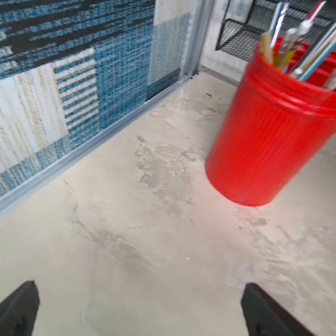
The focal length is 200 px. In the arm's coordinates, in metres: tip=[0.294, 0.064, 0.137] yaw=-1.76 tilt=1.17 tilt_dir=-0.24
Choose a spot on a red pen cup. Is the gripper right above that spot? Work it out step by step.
Red pen cup: at (271, 136)
Spot straight below the gripper: (131, 327)
Error right in the image ~ 0.123 m
Error up in the image ~ 0.135 m
Image right, in the arm's axes = (cos(yaw), sin(yaw)) = (cos(-1.76), sin(-1.76)) = (-0.188, -0.982)
Image up, in the arm's axes = (-sin(yaw), cos(yaw)) = (0.982, -0.188)
Move = error right * image right + error up * image up = 0.123 * (-0.188, -0.982) + 0.135 * (0.982, -0.188) = (0.109, -0.146) m
New position = tip + move = (0.294, 0.064) + (0.109, -0.146) = (0.403, -0.082) m
Length of the move = sqrt(0.109**2 + (-0.146)**2) = 0.182 m
Lined up (within 0.02 m)? 0.182 >= 0.02, so no
